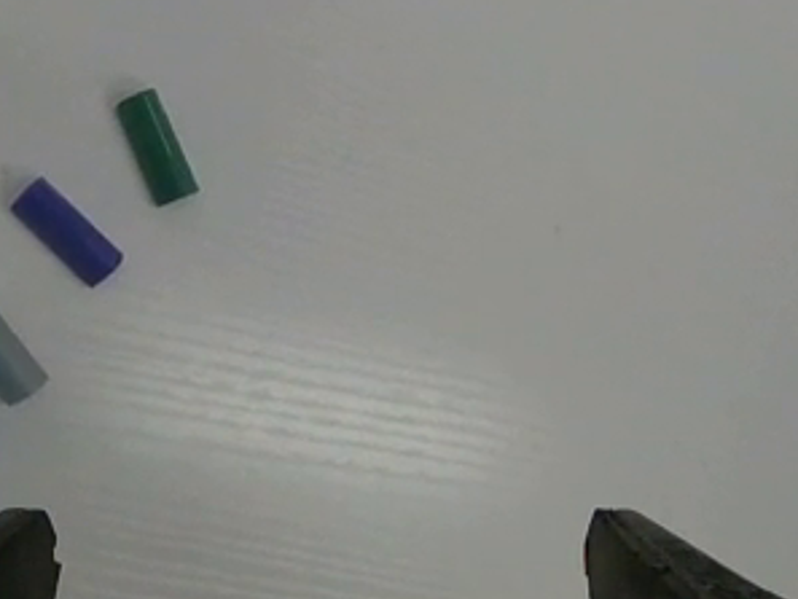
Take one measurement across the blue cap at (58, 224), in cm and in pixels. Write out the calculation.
Physical size ≈ 3.0 cm
Opposite edges: (24, 190), (108, 273)
Size in pixels = √((108 − 24)² + (273 − 190)²) = 118 px
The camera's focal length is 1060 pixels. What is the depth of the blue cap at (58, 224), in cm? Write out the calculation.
Distance from the camera = focal length × physical size / size in pixels = 1060 × 3.0 / 118 = 26.9 cm
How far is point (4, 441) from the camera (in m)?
0.28
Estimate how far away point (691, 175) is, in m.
0.39
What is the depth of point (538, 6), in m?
0.35
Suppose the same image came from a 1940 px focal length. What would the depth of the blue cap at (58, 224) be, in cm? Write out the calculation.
Distance from the camera = focal length × physical size / size in pixels = 1940 × 3.0 / 118 = 49.3 cm
